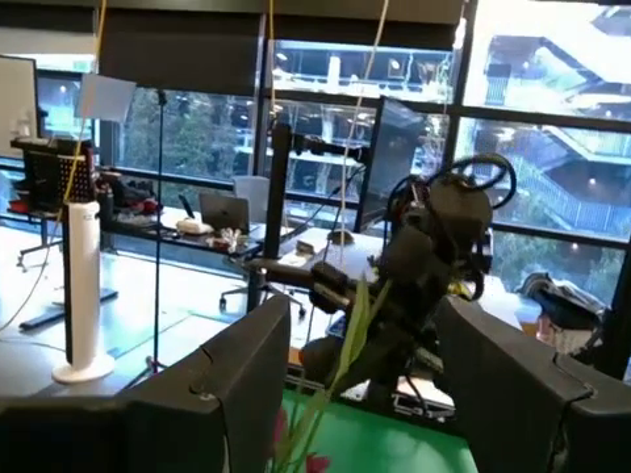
[request] Between the spot at pixel <334, 112> and the spot at pixel <216, 222>, which is at greater depth? Reply in plain English.
[reply] It would be the spot at pixel <334, 112>.
[request] Between the spot at pixel <72, 204> and the spot at pixel <444, 19>, which is at greater depth? Reply in plain English.
[reply] It would be the spot at pixel <444, 19>.
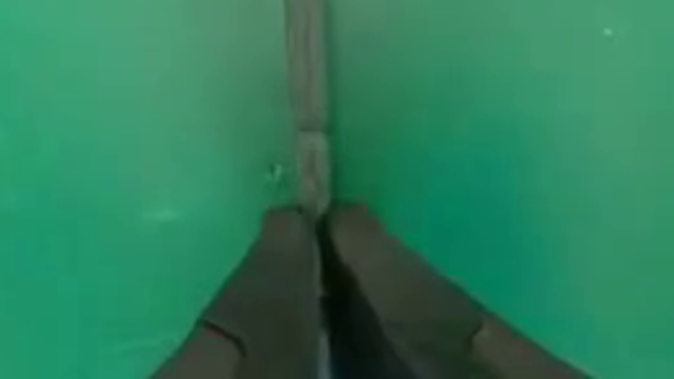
[request] Between the spot at pixel <218, 359> and the spot at pixel <200, 60>, which is at greater depth? Reply in plain English.
[reply] It would be the spot at pixel <200, 60>.
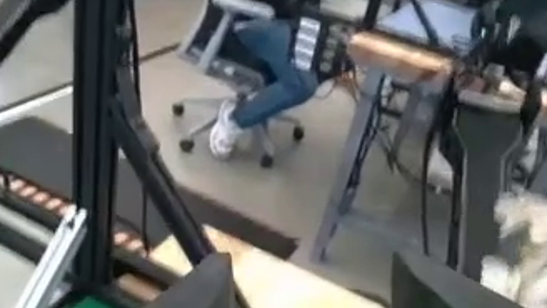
[request] Between the spot at pixel <55, 60> and the spot at pixel <392, 44>, which is at greater depth? Reply in plain English.
[reply] It would be the spot at pixel <55, 60>.
